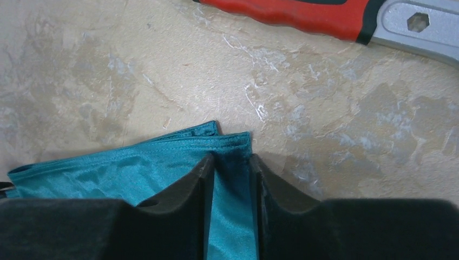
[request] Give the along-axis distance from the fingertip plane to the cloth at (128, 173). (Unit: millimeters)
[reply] approx. 12 millimeters
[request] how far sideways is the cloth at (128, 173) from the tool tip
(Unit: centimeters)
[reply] left 8.4 centimeters
